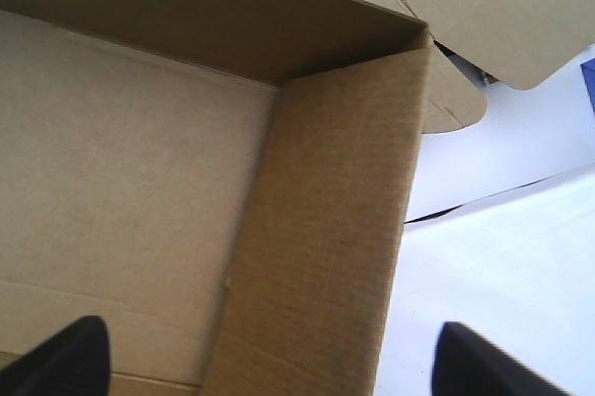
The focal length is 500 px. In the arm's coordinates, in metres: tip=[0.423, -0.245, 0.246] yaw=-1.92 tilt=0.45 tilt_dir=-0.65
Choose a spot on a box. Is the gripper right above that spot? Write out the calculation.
Box: at (100, 159)
Where the gripper would land: (227, 299)
Gap right in the image ≈ -0.072 m
Gap up in the image ≈ 0.077 m
Image right, in the arm's axes = (cos(yaw), sin(yaw)) = (cos(-1.92), sin(-1.92)) = (-0.342, -0.940)
Image up, in the arm's axes = (-sin(yaw), cos(yaw)) = (0.940, -0.342)
Move = gap right × image right + gap up × image up = -0.072 × (-0.342, -0.940) + 0.077 × (0.940, -0.342) = (0.097, 0.041) m
Target = tip + move = (0.423, -0.245) + (0.097, 0.041) = (0.520, -0.204) m
Distance to move = √(0.097² + 0.041²) = 0.105 m
Lined up (within 0.02 m)? 0.105 ≥ 0.02, so no
